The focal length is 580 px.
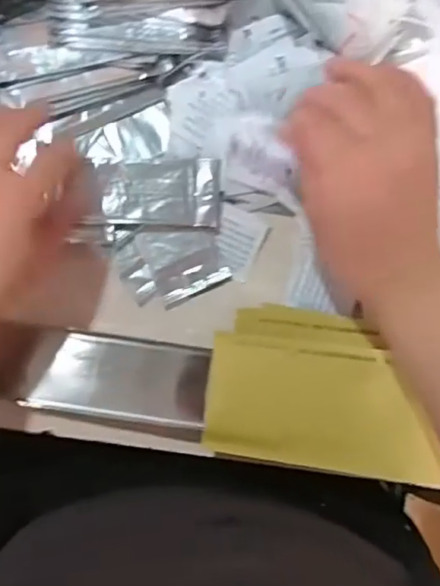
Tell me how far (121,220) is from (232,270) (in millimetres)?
89

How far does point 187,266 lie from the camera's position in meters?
0.415

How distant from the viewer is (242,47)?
1.328 feet

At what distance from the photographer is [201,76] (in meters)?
0.401

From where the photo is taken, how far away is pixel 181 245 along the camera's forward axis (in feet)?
1.347

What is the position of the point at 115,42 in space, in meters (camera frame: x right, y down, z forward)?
(-0.075, -0.177, 0.393)

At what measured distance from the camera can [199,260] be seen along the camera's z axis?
1.367 feet

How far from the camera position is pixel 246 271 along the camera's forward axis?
426 mm

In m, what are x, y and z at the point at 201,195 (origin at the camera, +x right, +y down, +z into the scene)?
(-0.015, -0.070, 0.405)

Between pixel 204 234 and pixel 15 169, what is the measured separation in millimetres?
142

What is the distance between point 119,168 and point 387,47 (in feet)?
0.665

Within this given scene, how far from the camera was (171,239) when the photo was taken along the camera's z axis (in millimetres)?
410

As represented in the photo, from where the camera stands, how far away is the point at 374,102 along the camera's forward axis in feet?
1.068

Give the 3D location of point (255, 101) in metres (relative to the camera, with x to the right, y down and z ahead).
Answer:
(0.023, -0.135, 0.405)

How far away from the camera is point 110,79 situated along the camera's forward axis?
0.398 meters
